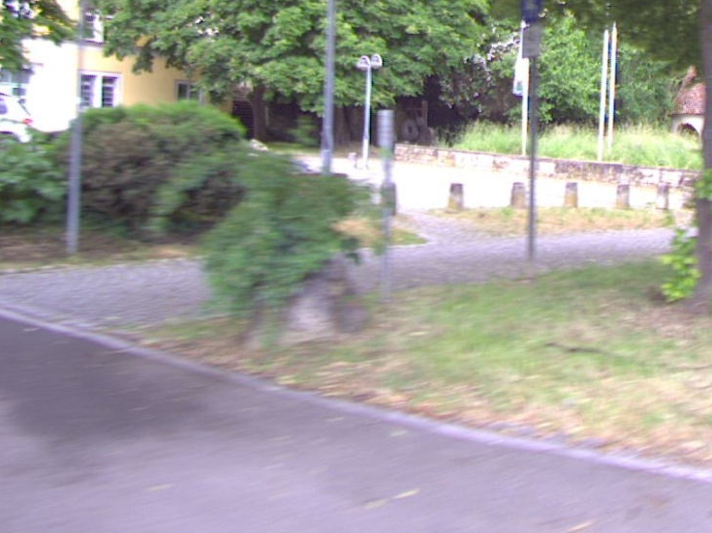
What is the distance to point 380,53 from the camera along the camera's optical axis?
30.9 meters

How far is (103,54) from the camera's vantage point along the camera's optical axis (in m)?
47.3

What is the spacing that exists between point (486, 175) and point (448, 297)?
70.1 feet

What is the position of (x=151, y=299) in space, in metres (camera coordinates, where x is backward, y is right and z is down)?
(-8.28, -1.63, 0.24)

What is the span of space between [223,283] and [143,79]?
4454 cm

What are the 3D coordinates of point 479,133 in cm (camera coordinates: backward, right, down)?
(-3748, 490, -506)

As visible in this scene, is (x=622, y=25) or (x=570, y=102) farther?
(x=570, y=102)

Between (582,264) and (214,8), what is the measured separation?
32.1m

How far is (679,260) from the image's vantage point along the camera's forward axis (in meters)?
7.34

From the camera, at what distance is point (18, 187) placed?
11.1 meters

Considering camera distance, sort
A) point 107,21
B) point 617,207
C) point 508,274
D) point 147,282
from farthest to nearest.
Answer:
point 107,21
point 617,207
point 508,274
point 147,282

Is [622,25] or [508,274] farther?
[622,25]

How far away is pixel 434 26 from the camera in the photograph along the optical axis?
37.1m

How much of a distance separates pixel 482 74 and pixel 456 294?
37852 millimetres

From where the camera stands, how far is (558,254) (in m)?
11.5

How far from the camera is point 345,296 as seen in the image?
8.00 meters

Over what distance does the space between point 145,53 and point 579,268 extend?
126ft

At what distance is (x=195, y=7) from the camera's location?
39.0 m

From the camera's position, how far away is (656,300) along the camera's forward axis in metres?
7.53

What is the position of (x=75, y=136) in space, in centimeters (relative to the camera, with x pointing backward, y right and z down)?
(-1125, -308, -141)

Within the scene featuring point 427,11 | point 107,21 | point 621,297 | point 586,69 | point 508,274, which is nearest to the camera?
point 621,297

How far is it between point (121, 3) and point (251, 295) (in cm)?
3707

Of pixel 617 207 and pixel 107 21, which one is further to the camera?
pixel 107 21
